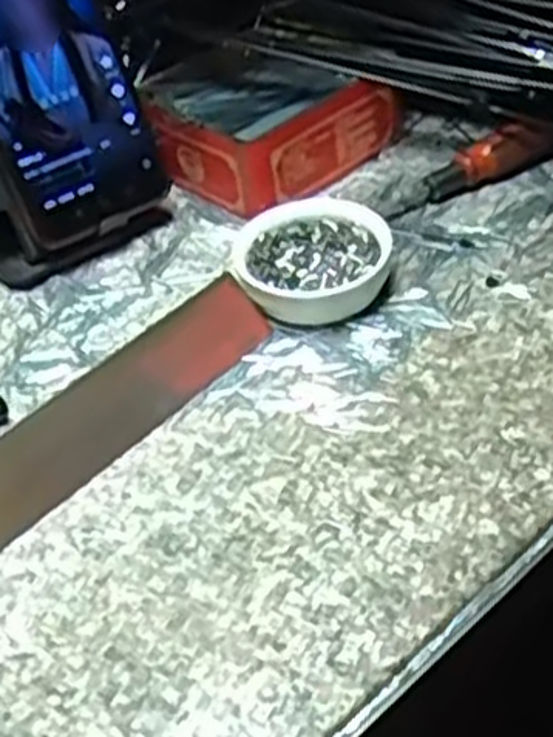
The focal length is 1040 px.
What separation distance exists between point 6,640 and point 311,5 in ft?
1.256

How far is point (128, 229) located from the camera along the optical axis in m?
0.554

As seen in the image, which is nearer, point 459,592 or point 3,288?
point 459,592

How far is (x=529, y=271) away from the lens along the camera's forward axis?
0.495 metres

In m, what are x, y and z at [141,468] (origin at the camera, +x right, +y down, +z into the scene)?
(-0.055, 0.041, 0.425)

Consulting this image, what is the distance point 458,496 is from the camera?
1.284ft

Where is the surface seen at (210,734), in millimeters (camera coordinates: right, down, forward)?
(-21, 117, 330)

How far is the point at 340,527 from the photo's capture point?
15.27 inches

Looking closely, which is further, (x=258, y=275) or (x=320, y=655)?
(x=258, y=275)

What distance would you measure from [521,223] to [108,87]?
0.218 metres

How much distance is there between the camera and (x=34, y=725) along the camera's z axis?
342 mm

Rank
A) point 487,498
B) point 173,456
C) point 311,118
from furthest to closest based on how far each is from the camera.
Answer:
point 311,118, point 173,456, point 487,498

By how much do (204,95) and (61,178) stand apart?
4.64 inches

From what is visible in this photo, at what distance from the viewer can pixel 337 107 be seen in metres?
0.557

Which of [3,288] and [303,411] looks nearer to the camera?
[303,411]

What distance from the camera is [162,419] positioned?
17.57 inches

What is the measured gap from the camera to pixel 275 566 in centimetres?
37.8

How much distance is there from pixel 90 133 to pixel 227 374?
0.153m

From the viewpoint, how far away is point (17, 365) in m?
0.485

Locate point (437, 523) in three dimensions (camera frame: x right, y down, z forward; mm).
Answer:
(60, 58, 383)

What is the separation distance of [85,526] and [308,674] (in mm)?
113

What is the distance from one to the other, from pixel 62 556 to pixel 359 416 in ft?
0.431

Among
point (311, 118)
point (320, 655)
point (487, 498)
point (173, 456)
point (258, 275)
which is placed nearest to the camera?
point (320, 655)
